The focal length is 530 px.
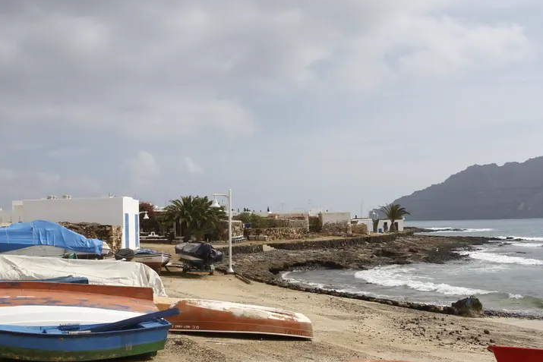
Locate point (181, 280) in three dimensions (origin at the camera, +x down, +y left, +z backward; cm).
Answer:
(389, 352, -2039)

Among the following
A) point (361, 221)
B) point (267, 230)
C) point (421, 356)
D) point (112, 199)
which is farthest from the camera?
point (361, 221)

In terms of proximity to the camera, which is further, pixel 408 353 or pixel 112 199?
pixel 112 199

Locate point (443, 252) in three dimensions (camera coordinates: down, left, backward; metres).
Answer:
(7.01, -16.77, -51.77)

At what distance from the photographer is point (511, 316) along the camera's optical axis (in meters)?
18.5

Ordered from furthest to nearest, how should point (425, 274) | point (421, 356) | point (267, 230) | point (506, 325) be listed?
point (267, 230)
point (425, 274)
point (506, 325)
point (421, 356)

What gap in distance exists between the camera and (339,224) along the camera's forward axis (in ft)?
187

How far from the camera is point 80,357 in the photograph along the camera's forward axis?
283 inches

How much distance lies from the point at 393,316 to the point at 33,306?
1111cm

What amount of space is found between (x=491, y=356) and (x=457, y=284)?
1824 cm

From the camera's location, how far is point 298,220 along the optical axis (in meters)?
55.1

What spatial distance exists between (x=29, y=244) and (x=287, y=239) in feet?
112

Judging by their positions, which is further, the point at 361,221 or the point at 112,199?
the point at 361,221

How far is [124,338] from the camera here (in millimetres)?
7377

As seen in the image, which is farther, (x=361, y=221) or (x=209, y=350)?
(x=361, y=221)

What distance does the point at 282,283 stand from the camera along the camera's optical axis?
24.4 metres

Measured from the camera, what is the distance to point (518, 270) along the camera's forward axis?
36.0 metres

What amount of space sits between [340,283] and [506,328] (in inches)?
538

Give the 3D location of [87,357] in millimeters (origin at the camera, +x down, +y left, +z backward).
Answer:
(2474, 2566, -7209)

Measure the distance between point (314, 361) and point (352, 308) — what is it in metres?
9.17

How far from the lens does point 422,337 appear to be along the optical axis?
12.5 metres

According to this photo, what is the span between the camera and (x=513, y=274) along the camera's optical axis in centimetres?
3354

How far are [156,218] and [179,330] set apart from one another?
35099mm
